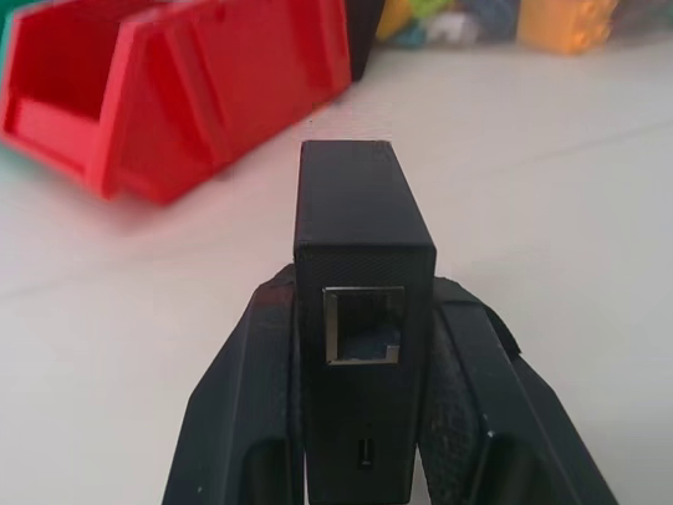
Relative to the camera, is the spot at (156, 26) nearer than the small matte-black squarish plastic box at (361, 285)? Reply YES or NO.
NO
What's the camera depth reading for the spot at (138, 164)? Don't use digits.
Two hundred fifteen millimetres
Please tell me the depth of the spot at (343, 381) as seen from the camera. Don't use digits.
Seventy-five millimetres
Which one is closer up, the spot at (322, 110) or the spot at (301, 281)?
The spot at (301, 281)
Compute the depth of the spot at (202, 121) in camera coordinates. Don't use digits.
Two hundred twenty-seven millimetres
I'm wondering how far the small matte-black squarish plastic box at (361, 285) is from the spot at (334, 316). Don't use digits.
Six millimetres
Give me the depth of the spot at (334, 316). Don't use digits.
Seventy-one millimetres
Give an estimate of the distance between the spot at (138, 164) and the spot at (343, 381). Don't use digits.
One hundred seventy-six millimetres
